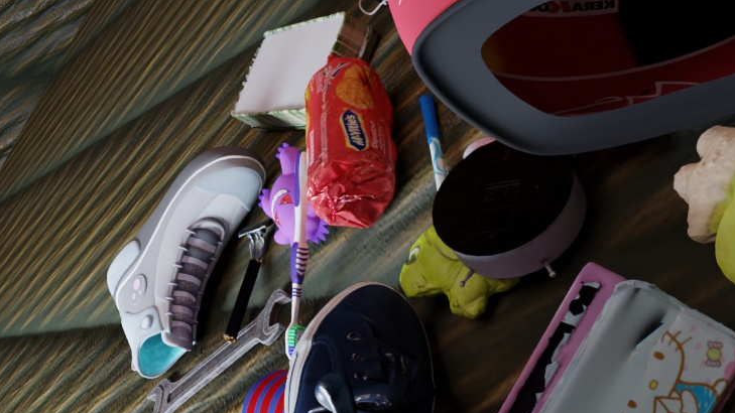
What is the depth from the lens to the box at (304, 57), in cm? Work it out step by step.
Edge pixels: (347, 13), (244, 124)
Physical size across the view ≈ 16.4 cm
Size in the image = √((347 − 244)² + (124 − 13)²) = 151 px
Focal length ≈ 930 px
Depth = focal length × physical size / size in the image = 930 × 16.4 / 151 = 101.0 cm
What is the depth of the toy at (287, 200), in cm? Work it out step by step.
Edge pixels: (281, 145), (317, 244)
Physical size across the view ≈ 9.9 cm
Size in the image = √((317 − 281)² + (244 − 145)²) = 105 px
Depth = focal length × physical size / size in the image = 930 × 9.9 / 105 = 87.7 cm
